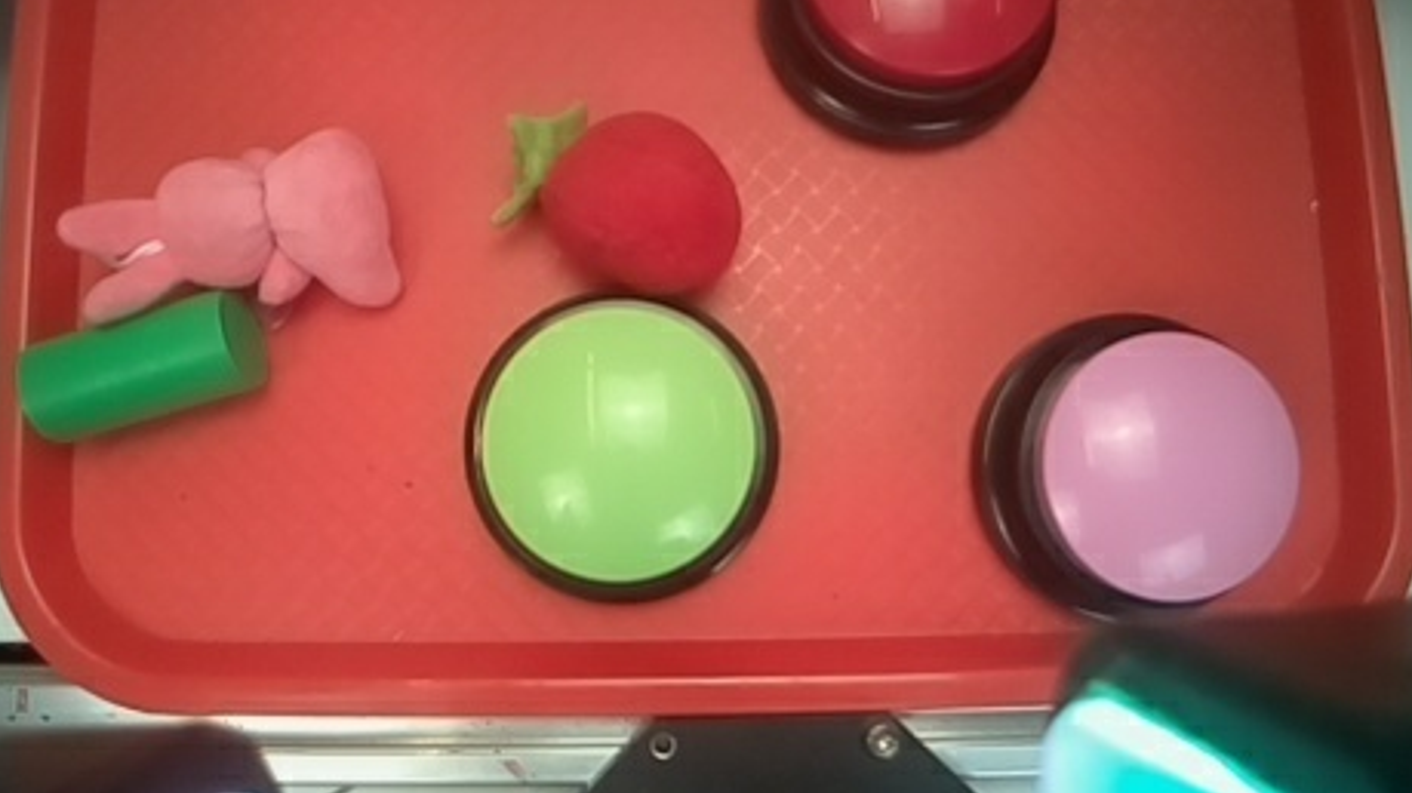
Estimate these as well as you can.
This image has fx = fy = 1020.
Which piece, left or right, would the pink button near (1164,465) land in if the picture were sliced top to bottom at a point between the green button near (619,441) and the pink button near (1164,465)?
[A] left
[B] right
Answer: [B]
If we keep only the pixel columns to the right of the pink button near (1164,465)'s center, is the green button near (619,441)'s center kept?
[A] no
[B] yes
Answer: [A]
